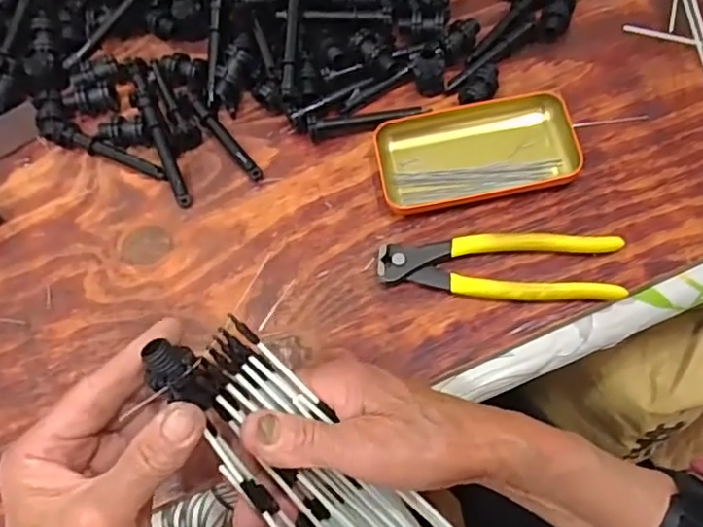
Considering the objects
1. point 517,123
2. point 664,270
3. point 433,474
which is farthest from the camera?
point 517,123

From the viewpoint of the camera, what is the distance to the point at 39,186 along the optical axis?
519 millimetres

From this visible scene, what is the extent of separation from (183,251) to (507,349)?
244mm

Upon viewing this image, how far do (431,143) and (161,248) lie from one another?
0.704ft

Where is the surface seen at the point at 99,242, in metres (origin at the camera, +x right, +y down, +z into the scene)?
(-0.186, -0.015, 0.492)

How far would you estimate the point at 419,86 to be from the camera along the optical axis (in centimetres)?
50.3

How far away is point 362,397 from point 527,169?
0.783 ft

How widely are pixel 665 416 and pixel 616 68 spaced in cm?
32.3

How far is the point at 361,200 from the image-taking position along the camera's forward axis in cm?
47.0

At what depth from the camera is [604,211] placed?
43.8cm

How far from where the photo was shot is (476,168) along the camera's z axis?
46.6cm

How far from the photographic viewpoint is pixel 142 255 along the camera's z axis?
48.0 cm

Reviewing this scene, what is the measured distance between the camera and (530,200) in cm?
45.1

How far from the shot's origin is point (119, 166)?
0.517 meters

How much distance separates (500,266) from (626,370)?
0.230 m

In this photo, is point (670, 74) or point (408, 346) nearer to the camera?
point (408, 346)

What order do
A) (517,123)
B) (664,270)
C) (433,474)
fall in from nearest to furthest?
(433,474)
(664,270)
(517,123)

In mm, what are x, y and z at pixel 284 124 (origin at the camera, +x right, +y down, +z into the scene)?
(-52, -111, 512)

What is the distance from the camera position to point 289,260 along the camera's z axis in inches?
18.08

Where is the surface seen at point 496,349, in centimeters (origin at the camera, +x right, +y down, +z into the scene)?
(9.6, 5.7, 40.6)

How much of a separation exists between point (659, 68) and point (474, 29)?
0.153 meters

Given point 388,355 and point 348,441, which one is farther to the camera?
point 388,355

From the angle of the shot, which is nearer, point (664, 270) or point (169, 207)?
point (664, 270)
